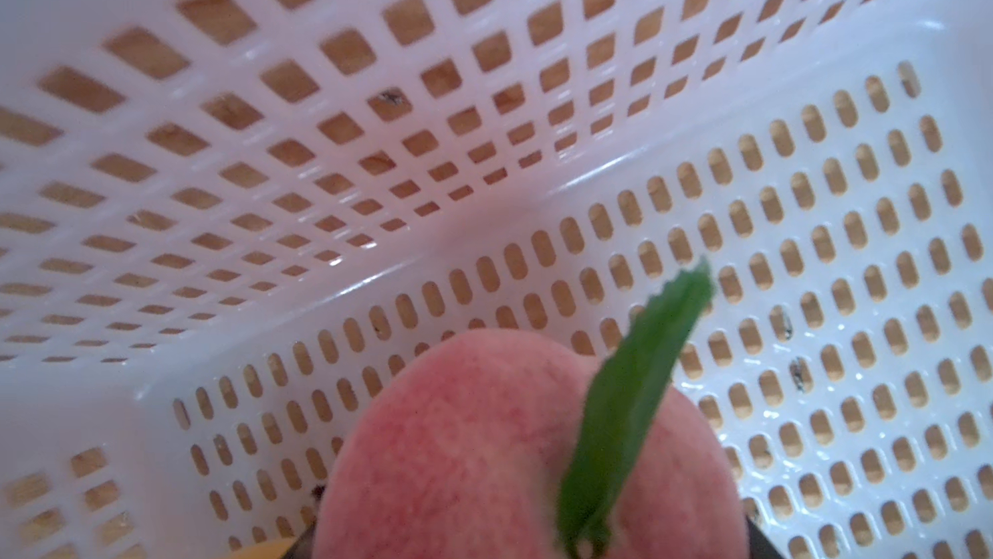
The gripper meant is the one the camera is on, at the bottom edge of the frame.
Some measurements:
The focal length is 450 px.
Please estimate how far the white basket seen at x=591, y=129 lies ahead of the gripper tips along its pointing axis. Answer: 2.4 inches.
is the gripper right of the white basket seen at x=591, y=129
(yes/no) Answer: No.
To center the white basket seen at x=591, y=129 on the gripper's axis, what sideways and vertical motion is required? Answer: Right by 0.8 inches; up by 2.7 inches.
